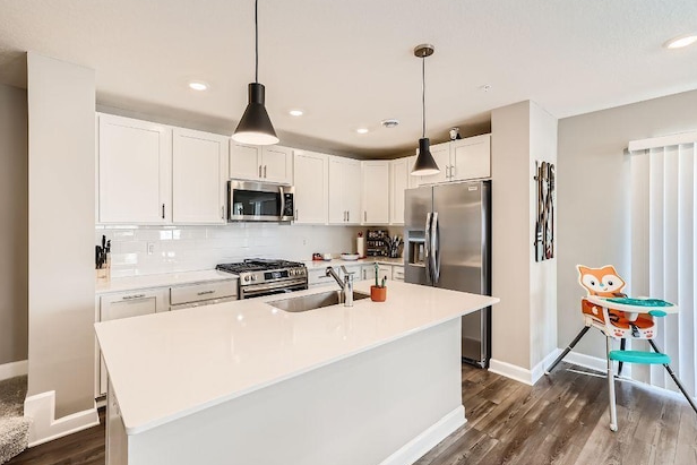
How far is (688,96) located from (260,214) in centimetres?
400

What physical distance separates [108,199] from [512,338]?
12.3ft

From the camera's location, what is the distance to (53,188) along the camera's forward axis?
87.2 inches

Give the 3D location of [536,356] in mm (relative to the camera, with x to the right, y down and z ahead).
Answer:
(1751, 1155, 3093)

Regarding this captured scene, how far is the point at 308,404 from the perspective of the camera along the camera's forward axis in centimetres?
155

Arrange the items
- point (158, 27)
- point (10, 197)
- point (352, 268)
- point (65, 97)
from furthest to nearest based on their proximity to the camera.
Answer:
point (352, 268) → point (10, 197) → point (65, 97) → point (158, 27)

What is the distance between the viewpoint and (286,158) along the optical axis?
397cm

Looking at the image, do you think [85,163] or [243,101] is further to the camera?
[243,101]

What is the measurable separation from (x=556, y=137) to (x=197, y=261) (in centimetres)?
401

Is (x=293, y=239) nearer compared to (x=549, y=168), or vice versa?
(x=549, y=168)

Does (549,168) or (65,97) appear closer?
(65,97)

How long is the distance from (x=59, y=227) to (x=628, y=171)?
463 centimetres

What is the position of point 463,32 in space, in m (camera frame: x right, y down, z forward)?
(0.65, -1.13, 1.89)

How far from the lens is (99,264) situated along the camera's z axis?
294cm

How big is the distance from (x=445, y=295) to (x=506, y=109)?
6.32 ft

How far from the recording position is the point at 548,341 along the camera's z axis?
10.9 ft

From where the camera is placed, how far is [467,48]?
6.75 ft

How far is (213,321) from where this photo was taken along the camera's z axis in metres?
1.73

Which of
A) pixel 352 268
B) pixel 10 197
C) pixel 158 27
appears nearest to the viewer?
pixel 158 27

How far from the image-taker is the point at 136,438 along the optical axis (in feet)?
3.63

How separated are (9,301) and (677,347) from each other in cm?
558

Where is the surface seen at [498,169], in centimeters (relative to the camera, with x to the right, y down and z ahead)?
(145, -61, 321)

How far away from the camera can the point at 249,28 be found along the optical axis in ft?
6.15
